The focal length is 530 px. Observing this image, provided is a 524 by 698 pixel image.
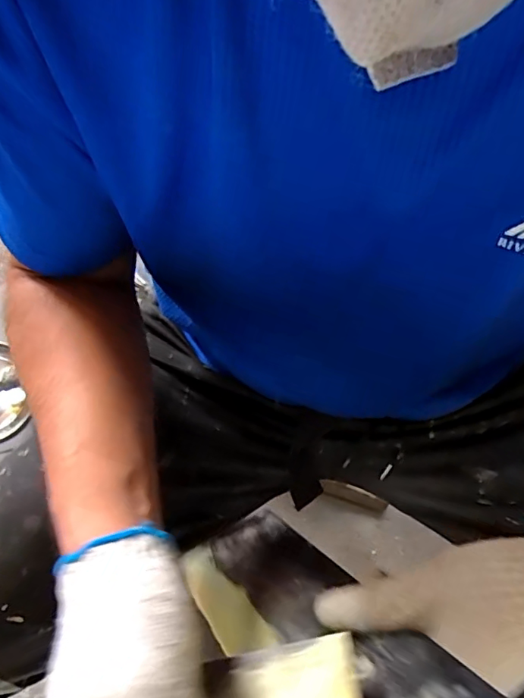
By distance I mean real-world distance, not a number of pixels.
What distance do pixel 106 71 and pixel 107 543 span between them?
191 mm

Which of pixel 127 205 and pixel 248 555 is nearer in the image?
pixel 127 205

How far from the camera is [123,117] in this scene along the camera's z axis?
23.7cm

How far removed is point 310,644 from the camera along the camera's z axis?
0.748 feet

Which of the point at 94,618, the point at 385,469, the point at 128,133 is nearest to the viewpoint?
the point at 94,618

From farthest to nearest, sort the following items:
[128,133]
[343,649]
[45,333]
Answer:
[45,333] → [128,133] → [343,649]

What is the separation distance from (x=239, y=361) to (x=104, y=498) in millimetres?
174

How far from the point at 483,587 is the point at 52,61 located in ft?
0.97

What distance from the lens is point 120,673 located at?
0.17 metres

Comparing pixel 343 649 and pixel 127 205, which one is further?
pixel 127 205

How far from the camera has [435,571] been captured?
26.6 cm

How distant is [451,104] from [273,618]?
0.27 metres

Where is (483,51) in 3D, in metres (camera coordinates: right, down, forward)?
(0.072, -0.095, 0.194)

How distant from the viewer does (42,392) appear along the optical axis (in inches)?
11.76

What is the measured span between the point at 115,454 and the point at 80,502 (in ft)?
0.12

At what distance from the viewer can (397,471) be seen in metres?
0.45

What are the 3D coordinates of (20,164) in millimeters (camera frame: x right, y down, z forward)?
(-122, -91, 275)

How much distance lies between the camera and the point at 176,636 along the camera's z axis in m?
0.18

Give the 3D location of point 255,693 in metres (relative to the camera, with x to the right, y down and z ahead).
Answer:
(-0.003, 0.151, 0.213)

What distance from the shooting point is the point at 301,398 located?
15.54 inches

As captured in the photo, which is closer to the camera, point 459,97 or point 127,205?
point 459,97

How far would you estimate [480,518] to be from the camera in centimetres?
43.4

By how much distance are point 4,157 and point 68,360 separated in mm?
108
